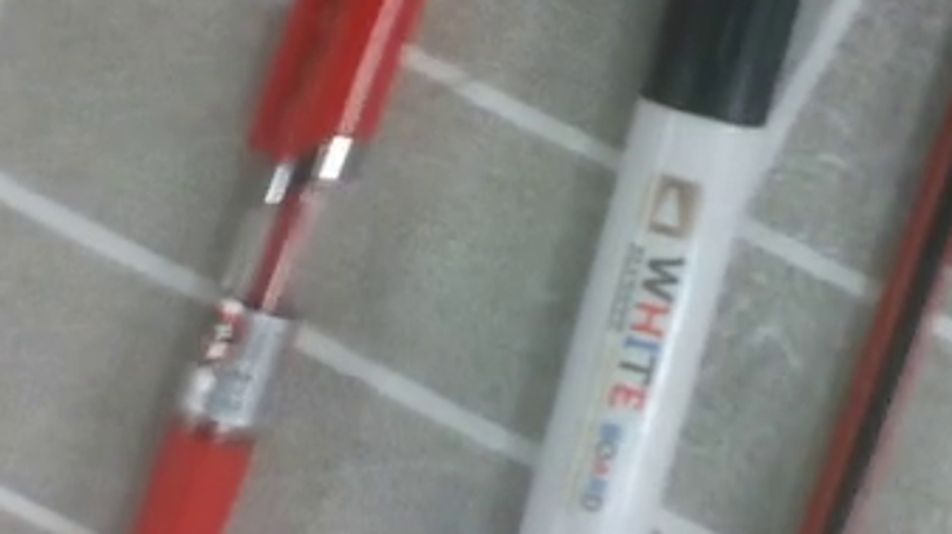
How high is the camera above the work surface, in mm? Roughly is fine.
around 217 mm
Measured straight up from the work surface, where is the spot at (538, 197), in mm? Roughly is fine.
around 0 mm
